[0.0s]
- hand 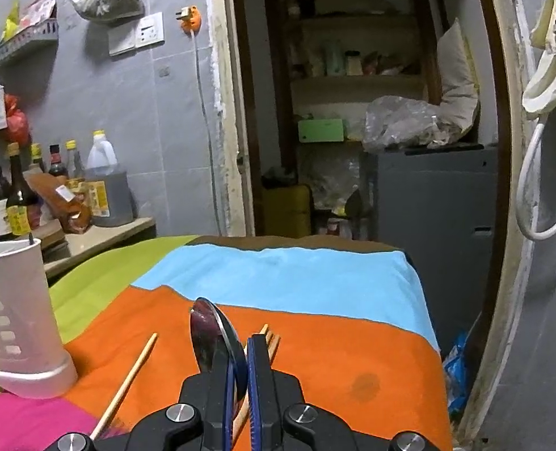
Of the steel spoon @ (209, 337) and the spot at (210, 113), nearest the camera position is the steel spoon @ (209, 337).
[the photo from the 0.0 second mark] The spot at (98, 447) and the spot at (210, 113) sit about 81.5 cm from each other.
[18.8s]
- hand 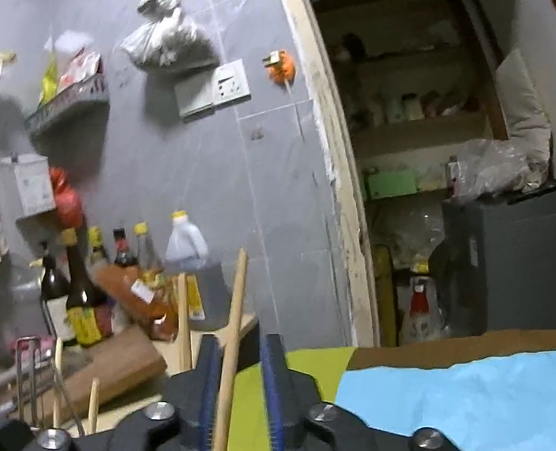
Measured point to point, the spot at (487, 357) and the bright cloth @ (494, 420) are 11.8 cm apart.
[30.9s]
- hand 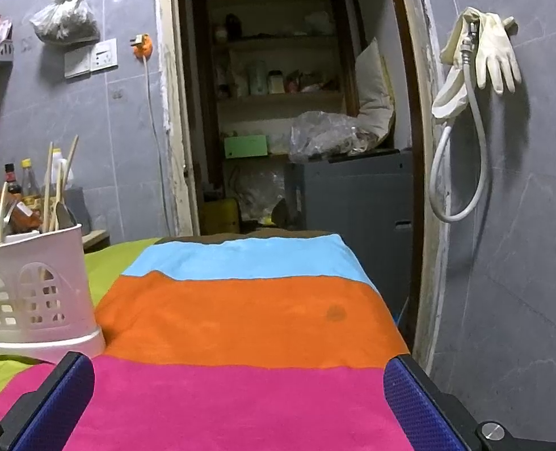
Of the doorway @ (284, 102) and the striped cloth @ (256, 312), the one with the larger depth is the doorway.
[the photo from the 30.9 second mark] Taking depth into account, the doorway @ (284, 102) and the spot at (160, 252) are 177.7 cm apart.
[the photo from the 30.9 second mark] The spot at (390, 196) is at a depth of 131.0 cm.
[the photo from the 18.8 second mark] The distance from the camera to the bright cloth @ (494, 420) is 24.7 cm.
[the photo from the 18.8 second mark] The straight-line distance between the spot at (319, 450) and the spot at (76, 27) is 119.2 cm.
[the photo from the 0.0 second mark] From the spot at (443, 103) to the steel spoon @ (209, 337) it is 174.3 cm.
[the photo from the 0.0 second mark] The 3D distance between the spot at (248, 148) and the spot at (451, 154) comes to 67.5 cm.
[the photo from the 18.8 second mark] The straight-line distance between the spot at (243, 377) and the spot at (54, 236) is 71.1 cm.
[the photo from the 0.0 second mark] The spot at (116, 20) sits 75.8 cm from the camera.
